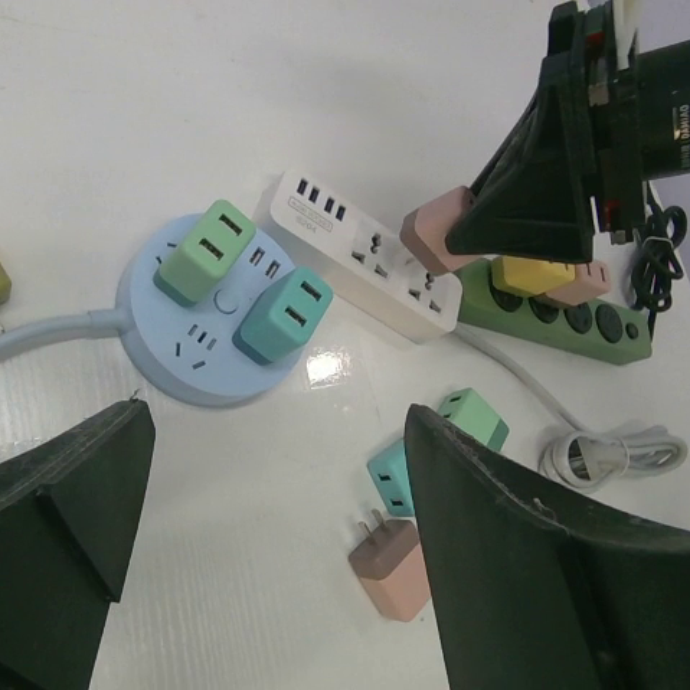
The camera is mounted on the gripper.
From this view, does the long white power strip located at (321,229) appear narrower than 3 centimeters? (yes/no)
=> No
To end up at the yellow plug located at (516,275), should the teal plug located at (283,319) be nudged left or right?
=> Right
What is the camera-frame offset (left/right, up/down, forward/back) of the long white power strip located at (321,229) relative to the teal plug located at (283,319)? Give it in centimetres.
=> 2.3 centimeters right; 6.1 centimeters up; 8.4 centimeters forward
Is the yellow plug located at (516,275) farther from the camera or closer to it than the teal plug located at (283,319)?
=> Farther
